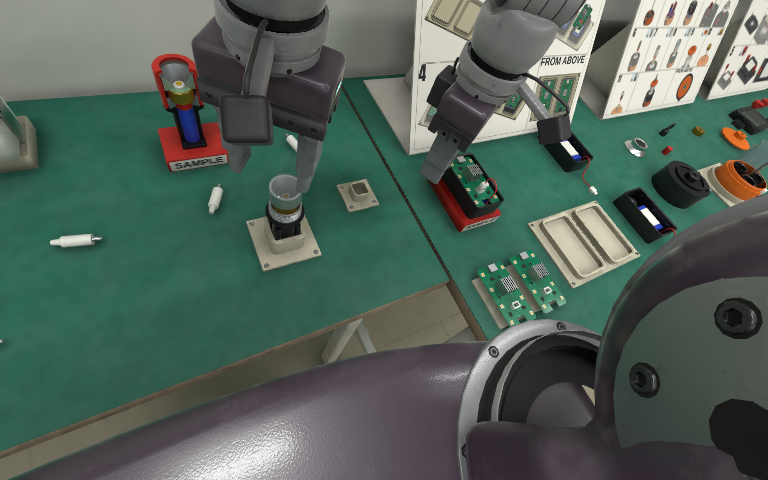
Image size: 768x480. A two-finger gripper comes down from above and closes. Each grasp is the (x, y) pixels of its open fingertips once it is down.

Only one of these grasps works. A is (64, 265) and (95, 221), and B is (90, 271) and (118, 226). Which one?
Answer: A

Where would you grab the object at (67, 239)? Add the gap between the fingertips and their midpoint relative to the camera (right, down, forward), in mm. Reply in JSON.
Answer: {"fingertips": [[78, 231], [78, 256]], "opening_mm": 33, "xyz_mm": [-340, 4, 398]}

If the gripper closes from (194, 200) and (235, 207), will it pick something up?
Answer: Yes

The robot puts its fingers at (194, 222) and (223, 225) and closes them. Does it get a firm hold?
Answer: No

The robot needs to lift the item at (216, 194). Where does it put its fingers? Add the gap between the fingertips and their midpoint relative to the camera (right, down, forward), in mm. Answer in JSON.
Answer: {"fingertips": [[202, 198], [229, 202]], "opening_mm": 33, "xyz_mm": [-220, -52, 469]}

